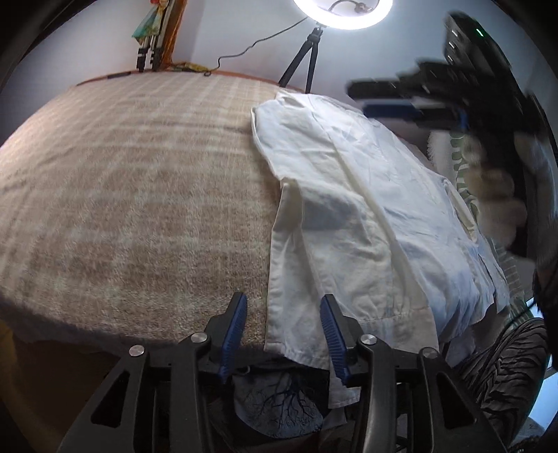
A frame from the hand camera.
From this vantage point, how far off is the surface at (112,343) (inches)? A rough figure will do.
3 in
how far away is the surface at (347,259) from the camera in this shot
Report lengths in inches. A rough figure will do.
6 in
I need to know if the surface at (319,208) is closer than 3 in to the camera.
Nope
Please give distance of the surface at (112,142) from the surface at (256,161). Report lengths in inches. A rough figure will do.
7 in
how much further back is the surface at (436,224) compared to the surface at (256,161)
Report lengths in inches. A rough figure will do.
3 in
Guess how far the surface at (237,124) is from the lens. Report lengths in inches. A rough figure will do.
10 in
